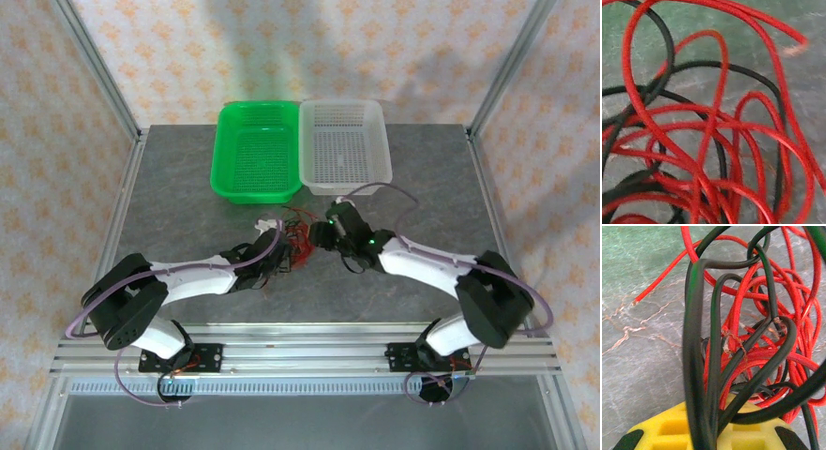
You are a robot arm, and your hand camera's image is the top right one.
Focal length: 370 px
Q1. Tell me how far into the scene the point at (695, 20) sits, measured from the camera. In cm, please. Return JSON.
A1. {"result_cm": 22.9}

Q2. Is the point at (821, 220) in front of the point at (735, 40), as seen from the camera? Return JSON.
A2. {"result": true}

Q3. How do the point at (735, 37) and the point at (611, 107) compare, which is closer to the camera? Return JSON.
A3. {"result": "point at (735, 37)"}

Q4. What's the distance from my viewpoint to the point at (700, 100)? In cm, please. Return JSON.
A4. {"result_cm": 21.7}

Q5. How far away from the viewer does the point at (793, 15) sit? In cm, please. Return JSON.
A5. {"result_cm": 19.4}

